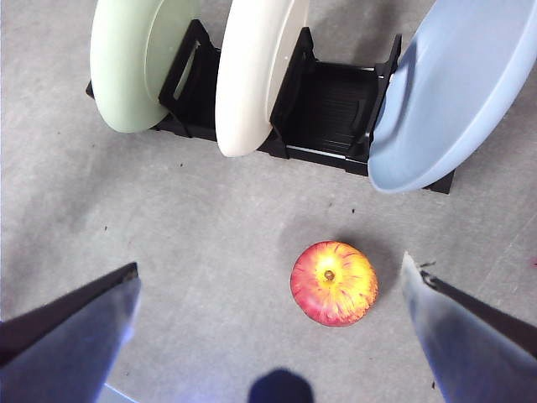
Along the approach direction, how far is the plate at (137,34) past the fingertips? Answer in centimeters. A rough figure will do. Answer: 25 cm
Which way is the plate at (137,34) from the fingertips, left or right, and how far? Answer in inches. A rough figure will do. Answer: left: 5 in
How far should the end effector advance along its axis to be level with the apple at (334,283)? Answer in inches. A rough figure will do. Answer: 6 in
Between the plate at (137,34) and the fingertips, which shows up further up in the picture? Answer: the plate at (137,34)
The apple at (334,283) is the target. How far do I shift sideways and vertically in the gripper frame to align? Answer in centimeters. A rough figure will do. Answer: right: 5 cm, down: 10 cm
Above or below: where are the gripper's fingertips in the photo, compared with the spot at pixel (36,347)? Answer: above
